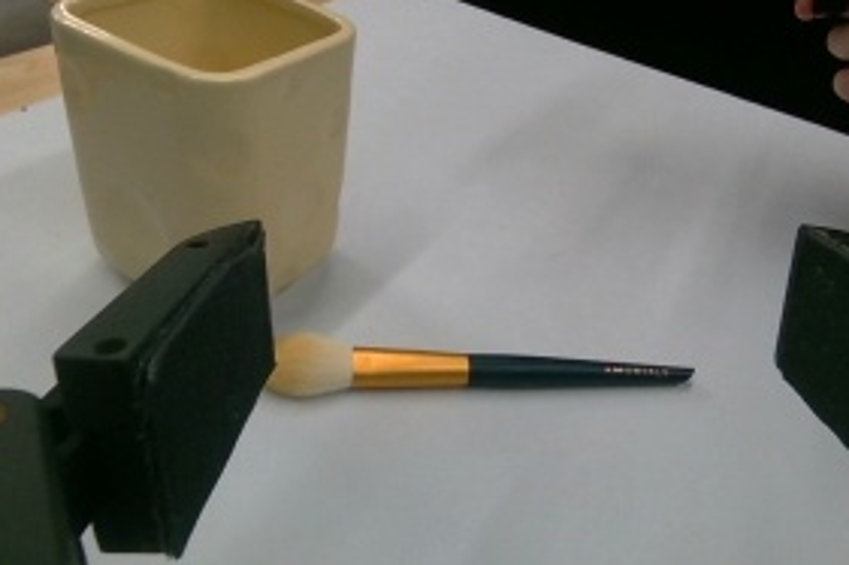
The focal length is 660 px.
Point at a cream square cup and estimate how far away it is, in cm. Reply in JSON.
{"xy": [222, 40], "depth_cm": 28.1}
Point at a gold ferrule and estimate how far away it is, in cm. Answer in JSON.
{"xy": [385, 367], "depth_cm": 25.5}
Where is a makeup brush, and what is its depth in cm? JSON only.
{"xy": [324, 367], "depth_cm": 24.6}
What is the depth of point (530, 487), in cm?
23.7
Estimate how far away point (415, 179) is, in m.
0.380
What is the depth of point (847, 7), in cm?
34.4
